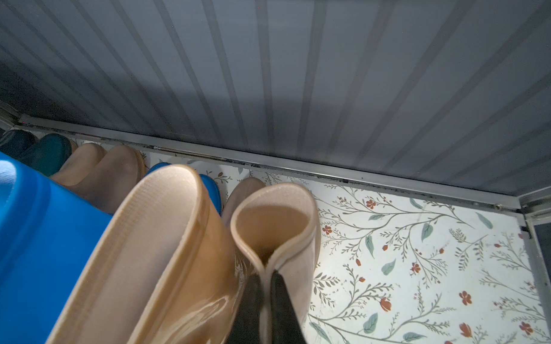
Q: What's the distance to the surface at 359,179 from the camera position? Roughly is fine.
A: 40 centimetres
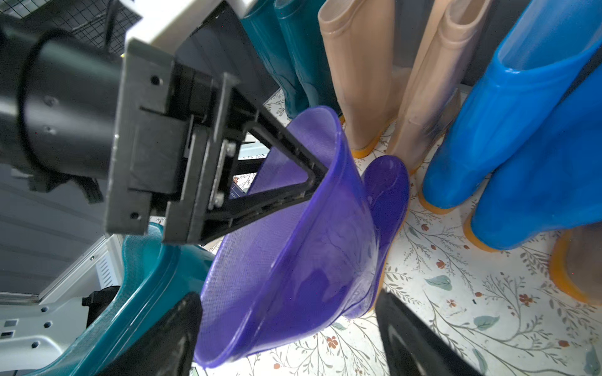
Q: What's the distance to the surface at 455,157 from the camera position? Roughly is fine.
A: 24 centimetres
